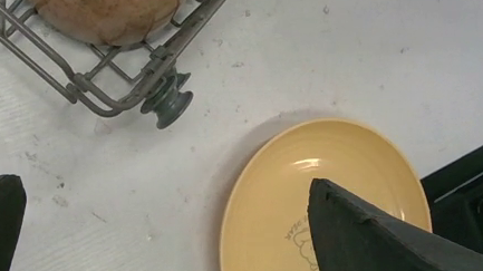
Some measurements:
If the dish rack located at (x=113, y=78) stays put, which way does the scalloped yellow plate located at (x=332, y=148) go to reach it, right or left?

left

Looking at this image, if the gripper moves 0.4 metres forward, will the fingertips travel beyond the dish rack located at (x=113, y=78)? Answer yes or no.

Yes

In the wrist camera image, which vertical direction is the scalloped yellow plate located at (x=332, y=148) from the dish rack located at (x=113, y=78)? Reply with down or up.

down

